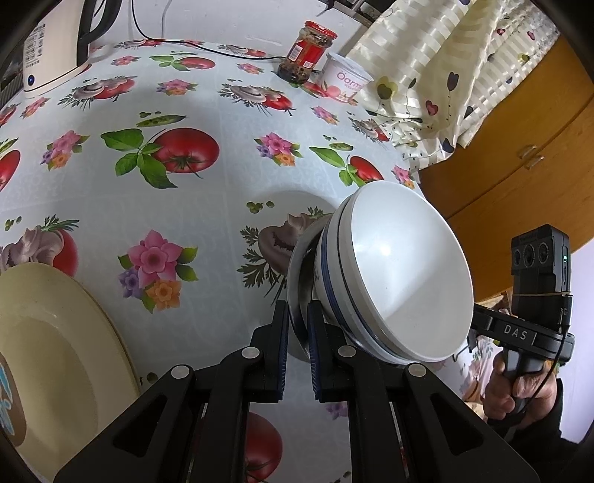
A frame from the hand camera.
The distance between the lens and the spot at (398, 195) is 14.1 centimeters.
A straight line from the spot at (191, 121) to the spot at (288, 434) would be 30.3 centimeters long.
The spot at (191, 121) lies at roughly 20.2 centimeters from the camera.
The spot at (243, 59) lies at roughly 33.8 centimeters from the camera.
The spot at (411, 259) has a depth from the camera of 15.6 centimeters.
